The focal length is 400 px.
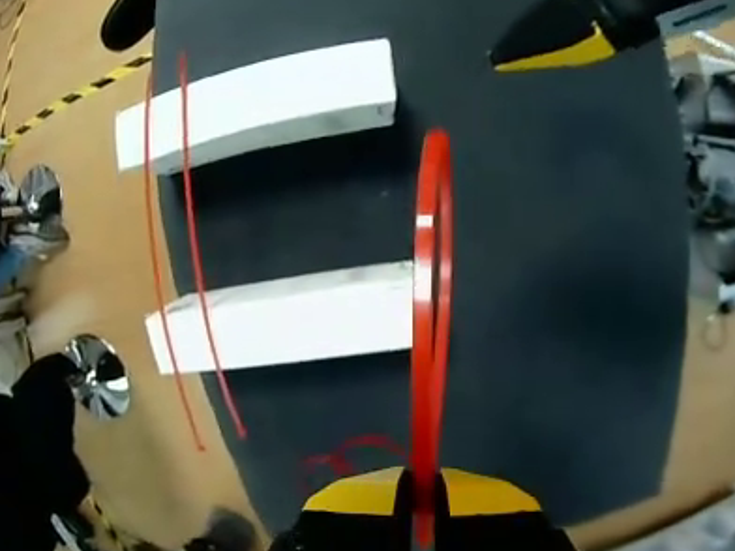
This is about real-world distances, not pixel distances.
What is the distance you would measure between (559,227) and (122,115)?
0.502 m

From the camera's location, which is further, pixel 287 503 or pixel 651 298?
pixel 287 503

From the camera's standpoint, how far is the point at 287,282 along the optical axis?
0.431 m

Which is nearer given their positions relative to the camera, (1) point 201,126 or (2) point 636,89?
(1) point 201,126

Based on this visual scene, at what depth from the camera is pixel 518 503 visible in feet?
0.237

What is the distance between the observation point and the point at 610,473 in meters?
0.487

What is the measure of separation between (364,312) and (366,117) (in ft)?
0.604

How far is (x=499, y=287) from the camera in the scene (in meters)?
0.448

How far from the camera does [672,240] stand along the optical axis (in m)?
0.424

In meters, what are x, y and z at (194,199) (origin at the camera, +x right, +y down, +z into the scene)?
(-0.213, -0.093, 0.446)

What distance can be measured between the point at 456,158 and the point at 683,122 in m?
1.022

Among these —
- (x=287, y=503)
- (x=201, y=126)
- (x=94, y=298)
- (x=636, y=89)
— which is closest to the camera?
(x=201, y=126)

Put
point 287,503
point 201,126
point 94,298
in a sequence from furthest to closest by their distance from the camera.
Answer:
point 94,298
point 287,503
point 201,126

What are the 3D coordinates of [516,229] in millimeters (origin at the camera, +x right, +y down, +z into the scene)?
(171, -55, 436)

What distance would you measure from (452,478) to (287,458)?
0.472 meters

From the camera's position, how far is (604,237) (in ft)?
1.412

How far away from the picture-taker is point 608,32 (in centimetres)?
10.3

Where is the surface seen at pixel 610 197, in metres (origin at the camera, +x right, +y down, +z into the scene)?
(0.297, -0.103, 0.421)

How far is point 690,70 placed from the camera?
784 millimetres

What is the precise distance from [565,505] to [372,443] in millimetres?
338

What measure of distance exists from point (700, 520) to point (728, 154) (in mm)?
1841

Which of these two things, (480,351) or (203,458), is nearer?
(480,351)

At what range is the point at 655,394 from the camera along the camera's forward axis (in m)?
0.462
